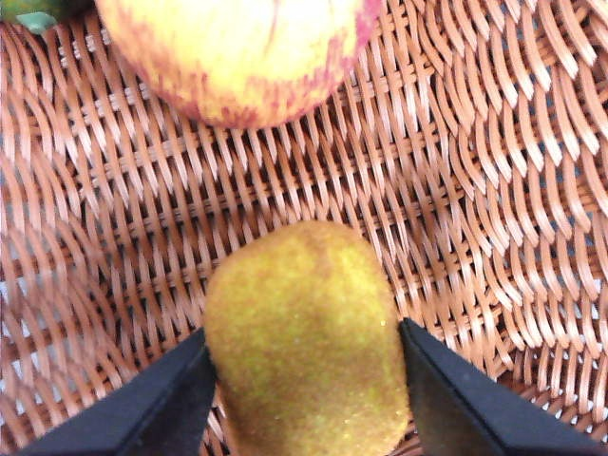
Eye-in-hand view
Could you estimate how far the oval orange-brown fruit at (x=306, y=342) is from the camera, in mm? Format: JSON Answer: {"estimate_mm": 97}
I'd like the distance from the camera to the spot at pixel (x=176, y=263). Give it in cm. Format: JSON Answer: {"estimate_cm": 14.9}
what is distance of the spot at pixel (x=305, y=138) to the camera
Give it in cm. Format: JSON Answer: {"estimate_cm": 15.3}
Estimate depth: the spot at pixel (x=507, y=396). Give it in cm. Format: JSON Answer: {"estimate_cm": 8.1}
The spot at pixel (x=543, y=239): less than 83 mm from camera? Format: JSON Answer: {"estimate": false}
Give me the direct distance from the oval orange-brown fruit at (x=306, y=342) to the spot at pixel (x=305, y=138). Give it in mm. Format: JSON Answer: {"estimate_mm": 81}
